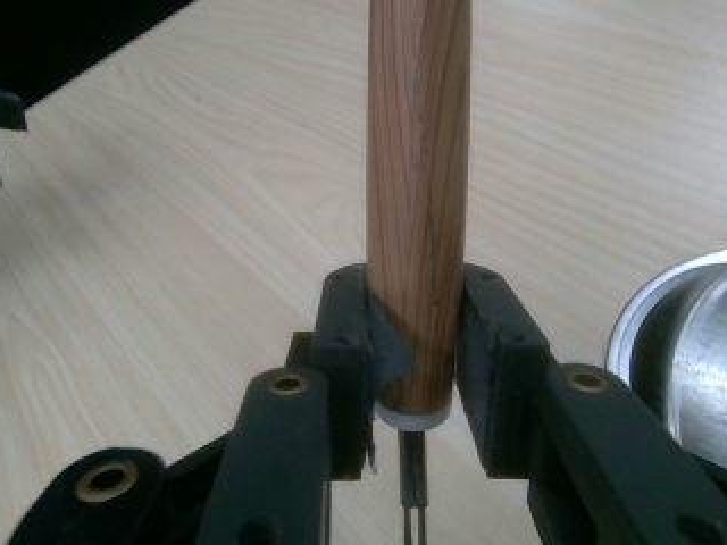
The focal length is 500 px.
Q1. Tell me how far into the scene the surface at (23, 180) sits, measured from the camera. Give it in metres. No need to be exact. Tell me briefly.
A1. The camera sees the surface at (23, 180) at a depth of 0.40 meters.

Q2. Tell me how far into the scene the handle seen at (419, 205) sits, measured from the camera. Give it in metres. No need to be exact. Tell me briefly.
A2. The camera sees the handle seen at (419, 205) at a depth of 0.08 meters.

Q3. Tell me how far into the scene the surface at (223, 253) sits, measured from the camera. Give it in metres. No need to be exact. Tell me briefly.
A3. The camera sees the surface at (223, 253) at a depth of 0.30 meters.

Q4. Tell me how far into the scene the surface at (405, 291) sits, measured from the camera. Give it in metres. No need to be exact. Tell me briefly.
A4. The camera sees the surface at (405, 291) at a depth of 0.09 meters.

Q5. Tell me how far into the scene the surface at (262, 312) sits, measured from the camera. Give it in metres. No need to be exact. Tell me briefly.
A5. The camera sees the surface at (262, 312) at a depth of 0.27 meters.

Q6. Tell me how far into the scene the surface at (587, 46) sits, measured from the camera. Give it in metres. No need to be exact. Tell me briefly.
A6. The camera sees the surface at (587, 46) at a depth of 0.32 meters.

Q7. i need the depth for the surface at (512, 128)
Give it in metres. No need to be exact. Tell me briefly.
A7. The depth of the surface at (512, 128) is 0.29 meters.

Q8. Along the viewing direction, how far away is the surface at (455, 91) (metres)? No need to be exact. Tell me briefly.
A8. From the viewpoint of this photo, the surface at (455, 91) is 0.08 meters away.

